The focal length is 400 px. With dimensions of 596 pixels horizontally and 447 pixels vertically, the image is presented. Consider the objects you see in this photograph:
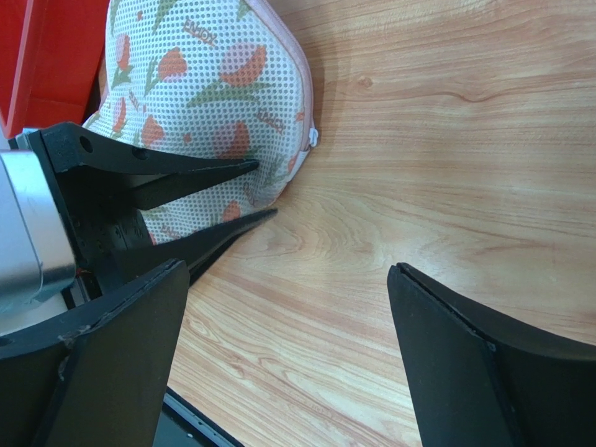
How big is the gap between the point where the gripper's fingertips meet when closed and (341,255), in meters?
0.09

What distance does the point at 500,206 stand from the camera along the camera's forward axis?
0.18m

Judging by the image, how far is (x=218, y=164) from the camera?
0.743 ft

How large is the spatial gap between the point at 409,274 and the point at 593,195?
0.09 metres

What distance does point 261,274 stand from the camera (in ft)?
0.92

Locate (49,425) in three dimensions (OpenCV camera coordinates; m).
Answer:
(-0.042, 0.034, 0.066)

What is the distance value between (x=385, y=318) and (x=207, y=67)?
169mm

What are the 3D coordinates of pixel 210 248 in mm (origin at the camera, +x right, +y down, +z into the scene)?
(-46, 13, 207)

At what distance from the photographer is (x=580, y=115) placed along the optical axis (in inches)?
6.14

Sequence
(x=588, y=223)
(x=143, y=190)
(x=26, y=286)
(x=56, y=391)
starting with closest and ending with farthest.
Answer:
1. (x=56, y=391)
2. (x=26, y=286)
3. (x=588, y=223)
4. (x=143, y=190)

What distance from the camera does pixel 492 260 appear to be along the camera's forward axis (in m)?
0.18

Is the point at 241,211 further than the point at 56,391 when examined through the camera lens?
Yes

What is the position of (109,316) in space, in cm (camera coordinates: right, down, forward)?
(-4.3, 2.1, 8.9)

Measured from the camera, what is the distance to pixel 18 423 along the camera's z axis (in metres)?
0.06

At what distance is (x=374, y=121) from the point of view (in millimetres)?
216

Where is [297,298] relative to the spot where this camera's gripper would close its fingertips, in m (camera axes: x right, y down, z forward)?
(0.004, 0.032, 0.110)

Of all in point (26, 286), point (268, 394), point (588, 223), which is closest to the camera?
point (26, 286)

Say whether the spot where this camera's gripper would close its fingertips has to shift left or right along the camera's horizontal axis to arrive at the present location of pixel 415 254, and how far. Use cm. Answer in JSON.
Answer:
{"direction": "right", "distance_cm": 6.4}

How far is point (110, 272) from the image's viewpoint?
158 millimetres

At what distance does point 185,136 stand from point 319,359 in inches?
6.28

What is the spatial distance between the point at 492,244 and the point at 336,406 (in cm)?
13.5

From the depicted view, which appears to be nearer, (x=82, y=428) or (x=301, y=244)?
(x=82, y=428)

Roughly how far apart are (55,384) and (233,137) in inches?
7.34

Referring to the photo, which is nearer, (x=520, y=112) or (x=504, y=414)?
(x=504, y=414)

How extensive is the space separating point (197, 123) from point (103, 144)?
0.07 metres

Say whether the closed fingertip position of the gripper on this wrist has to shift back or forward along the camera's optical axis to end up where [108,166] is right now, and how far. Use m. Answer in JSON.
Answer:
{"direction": "forward", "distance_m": 0.025}

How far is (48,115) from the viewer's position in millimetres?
436
